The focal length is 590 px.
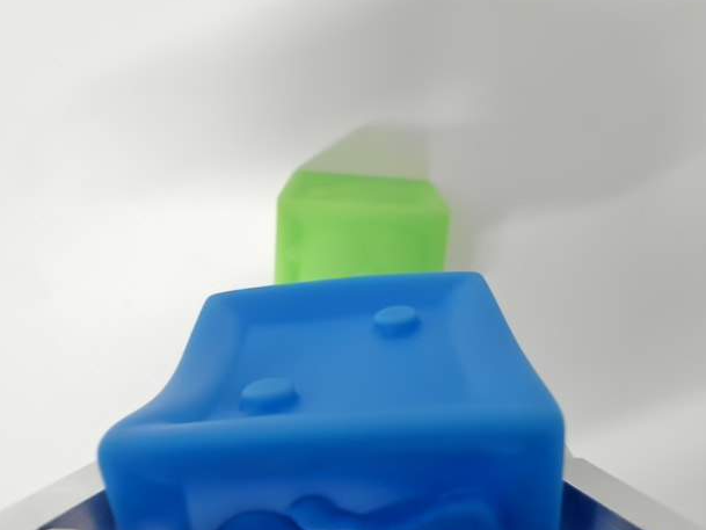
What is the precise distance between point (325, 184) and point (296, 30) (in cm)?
5.8

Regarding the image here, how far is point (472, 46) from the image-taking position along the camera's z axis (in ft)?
0.694

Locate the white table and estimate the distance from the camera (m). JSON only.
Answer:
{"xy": [107, 191], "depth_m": 0.230}

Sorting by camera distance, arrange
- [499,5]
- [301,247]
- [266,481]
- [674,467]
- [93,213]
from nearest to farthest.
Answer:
[266,481]
[301,247]
[499,5]
[93,213]
[674,467]

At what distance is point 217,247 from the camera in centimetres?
23.5

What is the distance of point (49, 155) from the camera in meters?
0.226

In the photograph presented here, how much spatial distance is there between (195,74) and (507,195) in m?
0.125

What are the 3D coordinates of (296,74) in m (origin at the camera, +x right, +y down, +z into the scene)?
(-0.021, -0.070, 0.215)

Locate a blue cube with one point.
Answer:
[350, 413]

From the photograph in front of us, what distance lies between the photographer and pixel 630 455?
0.260 metres

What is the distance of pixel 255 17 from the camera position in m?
0.210

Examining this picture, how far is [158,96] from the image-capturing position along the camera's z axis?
219 millimetres

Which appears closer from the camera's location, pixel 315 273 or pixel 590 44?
pixel 315 273

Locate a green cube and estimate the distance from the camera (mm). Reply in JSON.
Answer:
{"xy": [364, 225], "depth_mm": 179}

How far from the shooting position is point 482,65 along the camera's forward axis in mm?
213

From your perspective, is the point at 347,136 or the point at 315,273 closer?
the point at 315,273

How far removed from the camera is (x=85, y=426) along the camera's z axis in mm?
260

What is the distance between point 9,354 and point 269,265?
0.387 feet

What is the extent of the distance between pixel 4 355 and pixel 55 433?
41 mm

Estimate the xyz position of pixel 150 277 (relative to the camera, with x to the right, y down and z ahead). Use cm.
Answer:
(-8.2, 0.5, 24.0)
